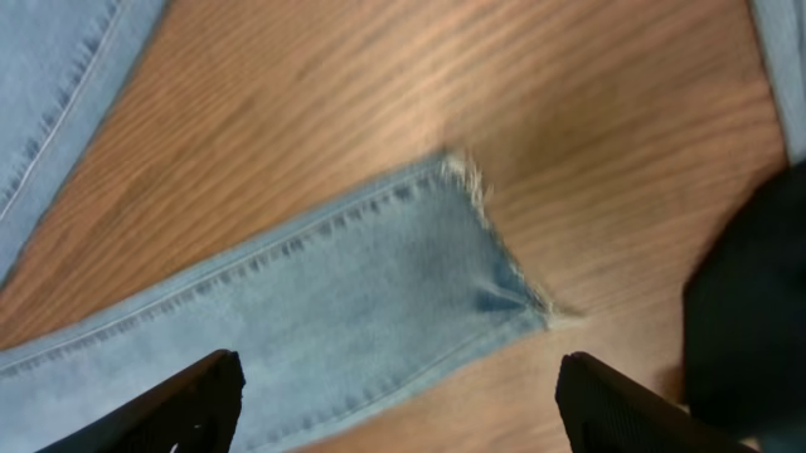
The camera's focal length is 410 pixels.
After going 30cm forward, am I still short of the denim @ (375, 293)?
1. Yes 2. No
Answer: 2
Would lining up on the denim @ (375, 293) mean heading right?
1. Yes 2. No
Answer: 2
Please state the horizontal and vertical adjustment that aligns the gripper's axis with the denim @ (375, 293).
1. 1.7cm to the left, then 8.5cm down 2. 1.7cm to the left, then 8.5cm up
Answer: 1
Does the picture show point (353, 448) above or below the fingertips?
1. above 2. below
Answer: 2
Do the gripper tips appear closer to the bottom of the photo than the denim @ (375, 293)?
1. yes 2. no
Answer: 1
